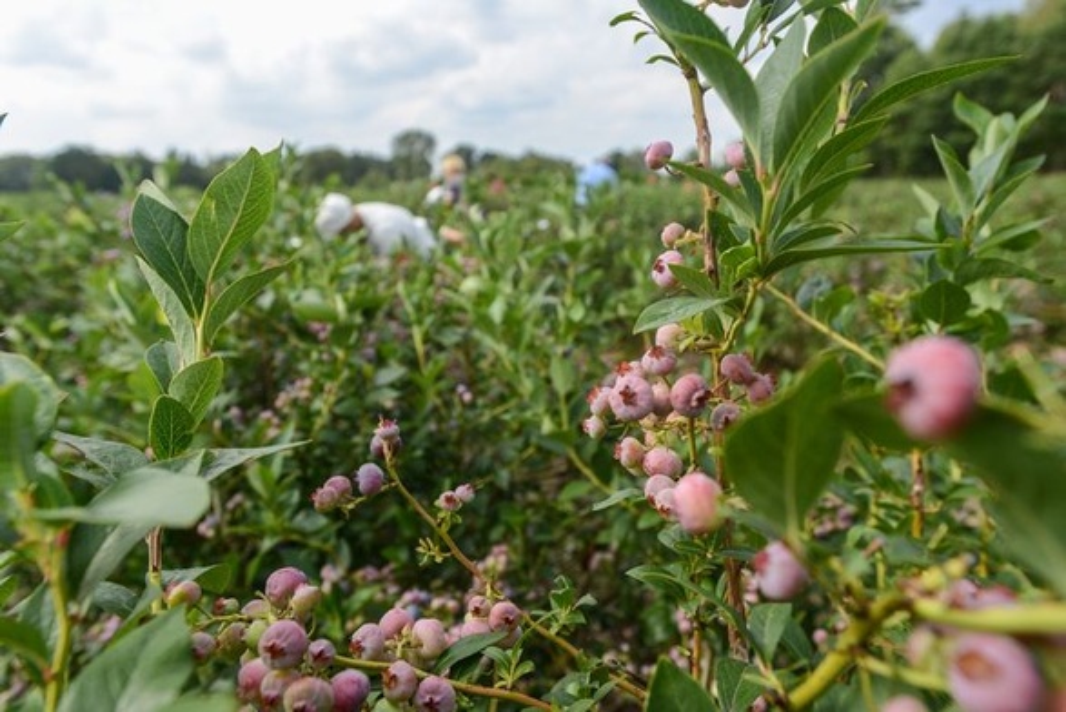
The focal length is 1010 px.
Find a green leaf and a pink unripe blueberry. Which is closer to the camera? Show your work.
Green leaf: at (789, 449), depth ~ 13.5 cm
Pink unripe blueberry: at (932, 385), depth ~ 11.5 cm
Comparison: 11.5 < 13.5
Answer: pink unripe blueberry
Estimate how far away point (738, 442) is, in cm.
13.5
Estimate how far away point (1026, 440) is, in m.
0.111
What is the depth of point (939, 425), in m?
0.113
